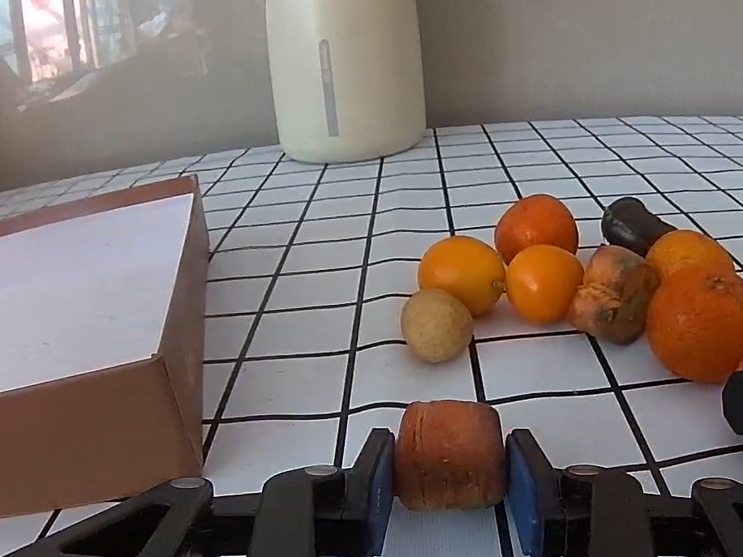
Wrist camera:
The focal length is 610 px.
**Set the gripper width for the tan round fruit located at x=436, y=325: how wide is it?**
1.0 in

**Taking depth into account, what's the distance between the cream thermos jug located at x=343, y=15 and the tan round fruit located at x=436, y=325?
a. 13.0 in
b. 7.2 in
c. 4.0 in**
a.

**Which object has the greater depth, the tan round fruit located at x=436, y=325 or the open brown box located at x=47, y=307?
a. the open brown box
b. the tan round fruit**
a.

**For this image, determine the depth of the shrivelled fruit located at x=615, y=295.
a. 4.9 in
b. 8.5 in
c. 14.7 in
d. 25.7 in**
b.

